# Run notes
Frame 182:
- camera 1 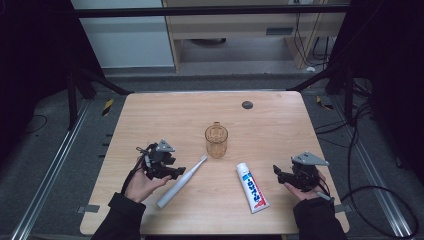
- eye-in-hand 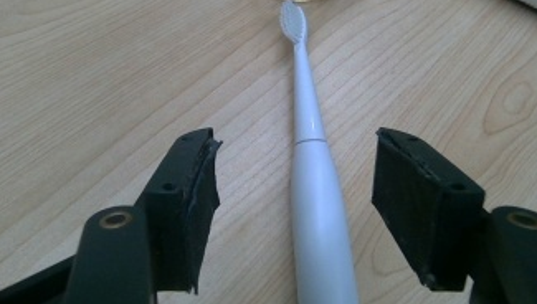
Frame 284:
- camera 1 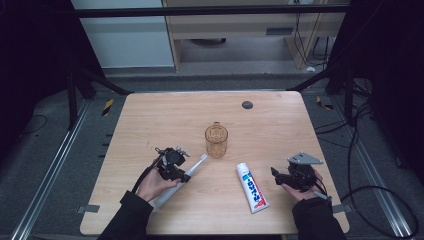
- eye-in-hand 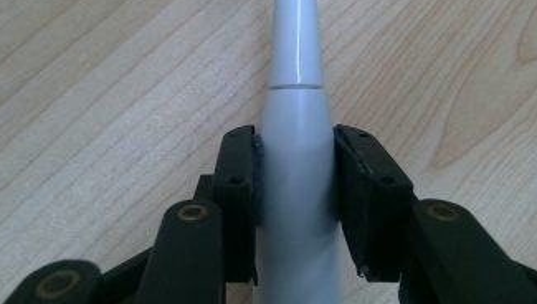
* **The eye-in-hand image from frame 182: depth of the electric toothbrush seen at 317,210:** 15.7cm
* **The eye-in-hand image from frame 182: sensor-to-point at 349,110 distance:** 19.5cm
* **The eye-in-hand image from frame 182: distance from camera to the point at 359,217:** 17.9cm
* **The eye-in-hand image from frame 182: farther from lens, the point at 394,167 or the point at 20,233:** The point at 20,233
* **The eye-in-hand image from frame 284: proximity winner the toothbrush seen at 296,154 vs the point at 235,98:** The toothbrush seen at 296,154
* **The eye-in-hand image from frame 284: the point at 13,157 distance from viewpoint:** 11.4cm
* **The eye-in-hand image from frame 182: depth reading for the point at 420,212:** 8.0cm
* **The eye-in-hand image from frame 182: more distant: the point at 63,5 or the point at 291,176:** The point at 63,5
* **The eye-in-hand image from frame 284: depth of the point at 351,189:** 8.9cm
